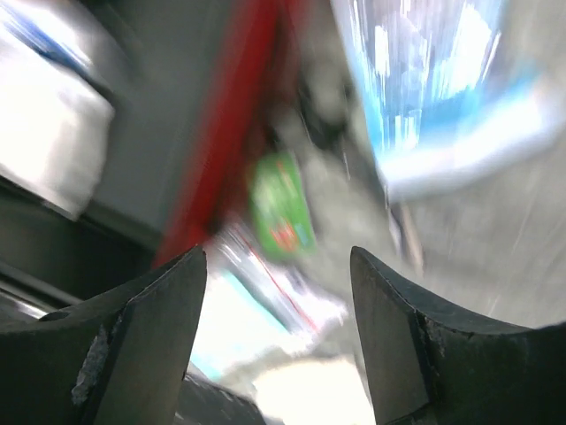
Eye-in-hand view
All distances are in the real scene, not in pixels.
Give me the direct distance from pixel (246, 169) to pixel (75, 96). A rough figure will do.
about 12 centimetres

Roughly how far is pixel (69, 199) from pixel (134, 368) in the actual scene? A rough figure will do.
about 21 centimetres

Which object has the greater depth, pixel (450, 181) or pixel (4, 185)?
pixel (4, 185)

What is the true 3D distance from pixel (278, 135) to pixel (450, 181)? A rough figure will do.
about 11 centimetres

Where along the depth axis is pixel (69, 199), counting from the camera? A rough figure will do.
about 25 centimetres

the depth at pixel (134, 368)? A rough figure will do.
about 8 centimetres

How far off is pixel (246, 169) from whoever took this picture? A rough figure will do.
about 22 centimetres

Could you estimate how far pixel (75, 96) is from the camera? A rough figure will do.
about 22 centimetres

